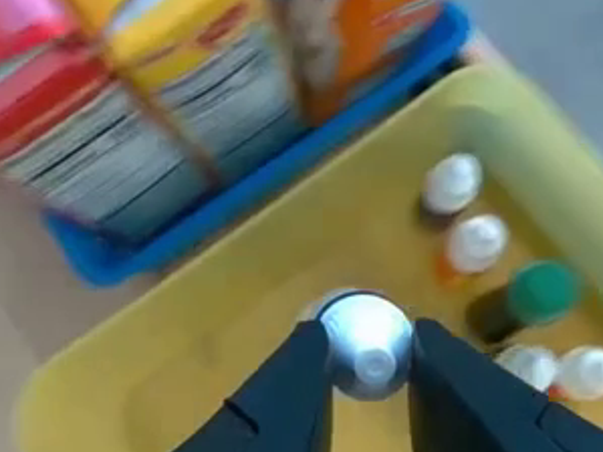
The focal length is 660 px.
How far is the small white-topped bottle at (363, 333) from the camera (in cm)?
10.5
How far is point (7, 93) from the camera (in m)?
0.138
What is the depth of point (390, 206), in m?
0.261
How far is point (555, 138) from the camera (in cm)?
20.7
